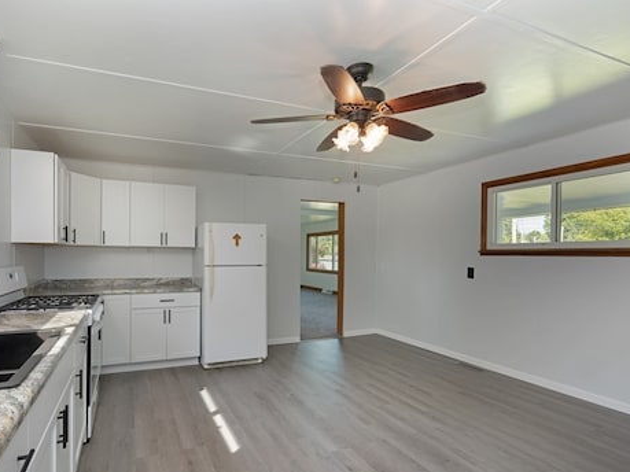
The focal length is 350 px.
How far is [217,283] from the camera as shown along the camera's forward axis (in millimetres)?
3713

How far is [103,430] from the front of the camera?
2189 millimetres

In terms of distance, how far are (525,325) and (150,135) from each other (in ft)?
13.5

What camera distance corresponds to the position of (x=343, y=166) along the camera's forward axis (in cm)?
446

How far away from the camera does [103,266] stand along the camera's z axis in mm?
3799

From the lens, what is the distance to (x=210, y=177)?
177 inches

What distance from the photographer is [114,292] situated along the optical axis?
331 cm

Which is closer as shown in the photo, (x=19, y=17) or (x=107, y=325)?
(x=19, y=17)

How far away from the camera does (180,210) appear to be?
3.94 metres

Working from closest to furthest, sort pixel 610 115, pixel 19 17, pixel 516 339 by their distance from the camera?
pixel 19 17 → pixel 610 115 → pixel 516 339

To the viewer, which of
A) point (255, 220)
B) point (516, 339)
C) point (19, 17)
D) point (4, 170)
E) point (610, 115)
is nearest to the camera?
point (19, 17)

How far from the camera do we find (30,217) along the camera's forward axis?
2456mm

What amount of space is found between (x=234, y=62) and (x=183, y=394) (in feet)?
8.79

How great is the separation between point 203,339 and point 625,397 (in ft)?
12.3

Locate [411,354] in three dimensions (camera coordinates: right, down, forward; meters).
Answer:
(1.17, 1.52, 4.51)

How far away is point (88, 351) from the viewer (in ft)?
6.74

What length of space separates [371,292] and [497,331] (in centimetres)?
194

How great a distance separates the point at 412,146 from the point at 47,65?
307 centimetres

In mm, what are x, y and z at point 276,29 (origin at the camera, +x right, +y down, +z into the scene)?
(-204, -993, 1745)

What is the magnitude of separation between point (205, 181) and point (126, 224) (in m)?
1.18

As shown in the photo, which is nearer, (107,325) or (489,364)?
(107,325)

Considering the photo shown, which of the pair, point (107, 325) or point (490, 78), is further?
point (107, 325)

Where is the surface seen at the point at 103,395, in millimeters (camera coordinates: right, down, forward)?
(-1868, 1411, 2746)
